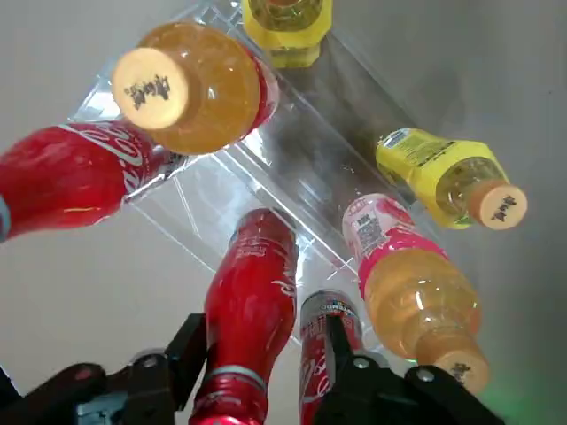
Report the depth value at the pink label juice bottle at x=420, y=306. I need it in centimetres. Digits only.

19.2

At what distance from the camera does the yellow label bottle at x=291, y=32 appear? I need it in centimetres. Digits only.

21.8

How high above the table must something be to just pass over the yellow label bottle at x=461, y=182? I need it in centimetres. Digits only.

21.7

